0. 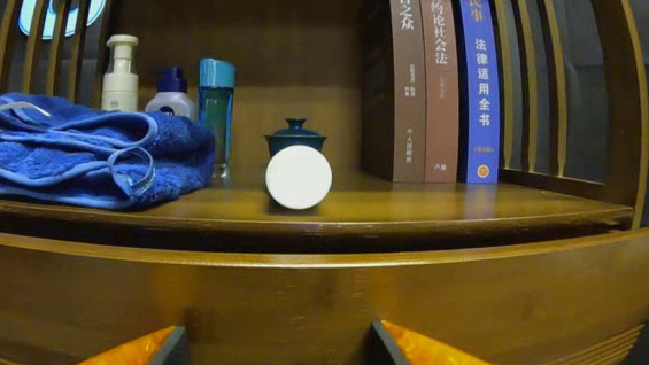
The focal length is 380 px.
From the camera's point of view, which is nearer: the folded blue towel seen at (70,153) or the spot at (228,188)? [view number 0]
folded blue towel seen at (70,153)
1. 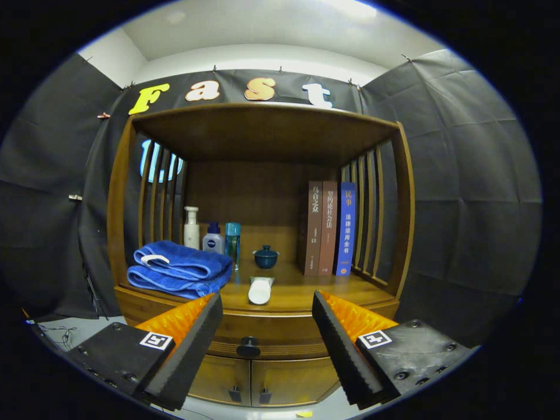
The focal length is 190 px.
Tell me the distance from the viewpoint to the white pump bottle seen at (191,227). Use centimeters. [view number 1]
46
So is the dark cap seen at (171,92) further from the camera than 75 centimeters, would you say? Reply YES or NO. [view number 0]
NO.
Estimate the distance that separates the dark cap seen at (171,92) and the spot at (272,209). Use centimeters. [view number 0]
26
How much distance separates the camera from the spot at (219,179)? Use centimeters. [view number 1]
60
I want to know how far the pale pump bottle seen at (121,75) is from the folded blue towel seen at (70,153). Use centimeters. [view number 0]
23
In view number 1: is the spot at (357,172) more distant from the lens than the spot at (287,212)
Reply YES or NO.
NO.
